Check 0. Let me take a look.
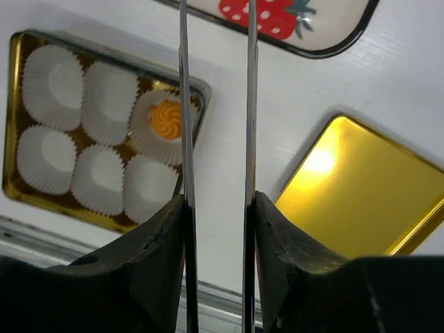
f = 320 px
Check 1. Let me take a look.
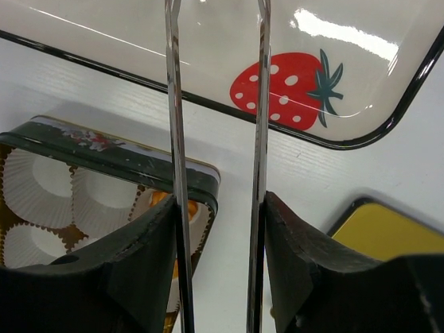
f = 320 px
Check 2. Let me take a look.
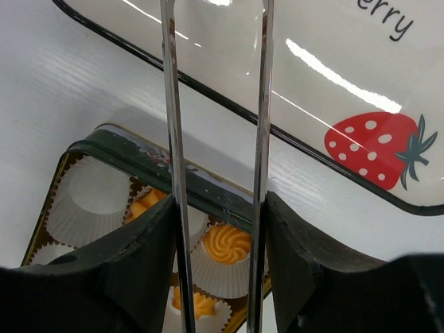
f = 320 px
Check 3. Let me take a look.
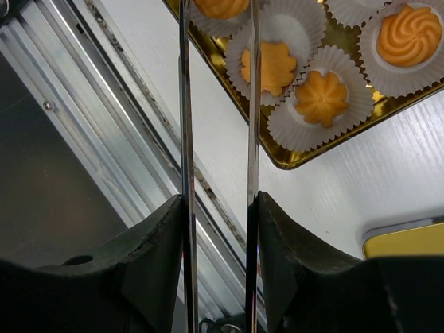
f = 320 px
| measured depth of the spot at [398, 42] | 20.6 centimeters |
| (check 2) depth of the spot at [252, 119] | 21.8 centimeters |
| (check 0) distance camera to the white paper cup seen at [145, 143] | 32.1 centimeters |
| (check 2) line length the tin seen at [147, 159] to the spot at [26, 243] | 16.0 centimeters |
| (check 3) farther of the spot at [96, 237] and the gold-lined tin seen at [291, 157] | The spot at [96, 237] |
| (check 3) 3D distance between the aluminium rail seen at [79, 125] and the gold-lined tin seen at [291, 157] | 23.1 centimeters |
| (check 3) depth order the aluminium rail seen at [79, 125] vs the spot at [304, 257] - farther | The aluminium rail seen at [79, 125] |
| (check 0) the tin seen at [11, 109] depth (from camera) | 29.6 centimeters |
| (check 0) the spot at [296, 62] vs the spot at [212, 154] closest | The spot at [296, 62] |
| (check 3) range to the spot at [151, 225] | 10.3 centimeters |
